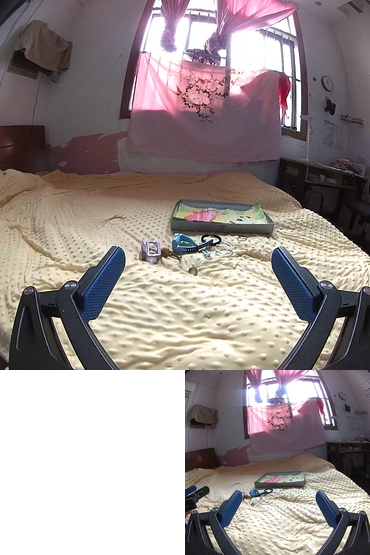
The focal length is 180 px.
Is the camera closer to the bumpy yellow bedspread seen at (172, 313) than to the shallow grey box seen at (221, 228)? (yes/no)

yes

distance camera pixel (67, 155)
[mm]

roughly 1425 mm

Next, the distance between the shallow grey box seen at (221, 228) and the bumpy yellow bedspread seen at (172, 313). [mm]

roughly 340 mm

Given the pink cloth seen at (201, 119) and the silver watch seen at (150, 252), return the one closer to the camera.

the silver watch

